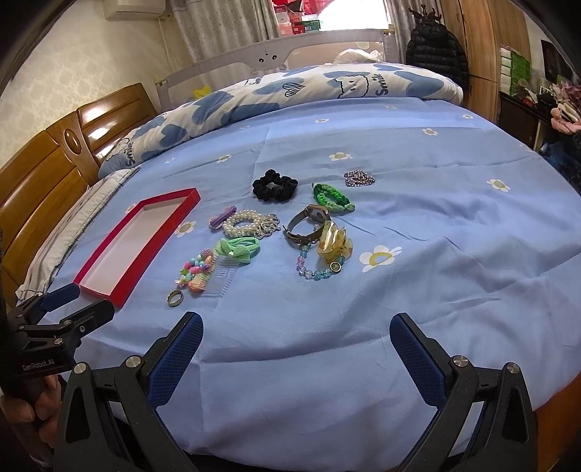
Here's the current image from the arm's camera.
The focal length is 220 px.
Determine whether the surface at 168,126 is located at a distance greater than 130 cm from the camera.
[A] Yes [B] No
[B]
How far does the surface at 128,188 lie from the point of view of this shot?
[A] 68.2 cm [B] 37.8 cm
[A]
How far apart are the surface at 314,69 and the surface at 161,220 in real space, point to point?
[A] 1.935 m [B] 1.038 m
[B]
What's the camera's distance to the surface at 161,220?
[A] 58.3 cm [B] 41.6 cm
[B]
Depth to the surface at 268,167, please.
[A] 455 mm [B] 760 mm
[A]
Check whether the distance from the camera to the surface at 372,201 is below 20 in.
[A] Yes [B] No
[A]
